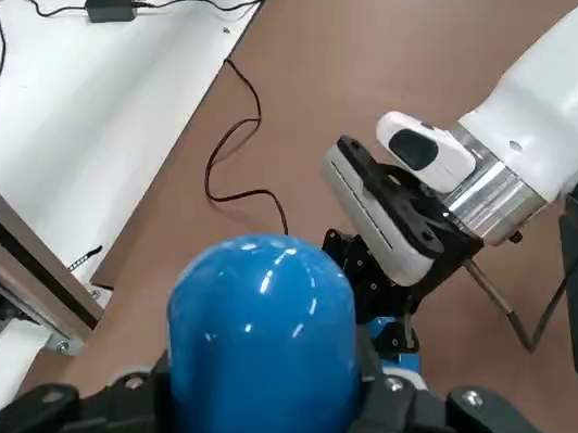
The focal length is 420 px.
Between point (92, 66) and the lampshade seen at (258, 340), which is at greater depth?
Point (92, 66)

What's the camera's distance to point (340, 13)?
81.4 cm

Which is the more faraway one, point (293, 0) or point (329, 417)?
Point (293, 0)

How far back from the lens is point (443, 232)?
26.3 cm

